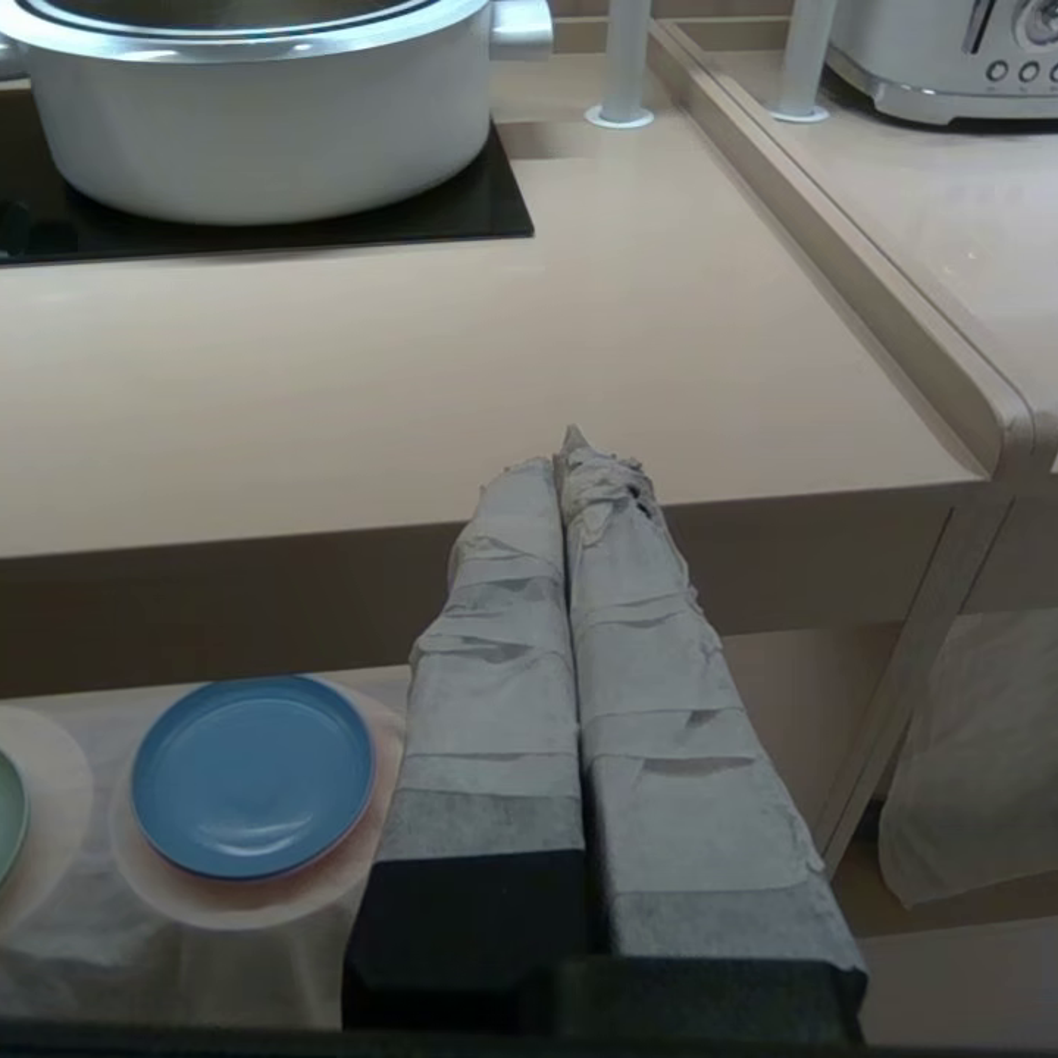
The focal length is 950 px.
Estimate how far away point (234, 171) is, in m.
0.56
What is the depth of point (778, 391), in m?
0.46
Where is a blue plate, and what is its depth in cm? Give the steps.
Pixel: (252, 769)
Edges: (131, 787), (374, 770)
Size in the image = √((374 − 131)² + (787 − 770)²) = 244 px
Real size ≈ 19.0 cm
Distance from the camera = focal length × real size / size in the image = 950 × 19.0 / 244 = 74.0 cm
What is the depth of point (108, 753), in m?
0.79
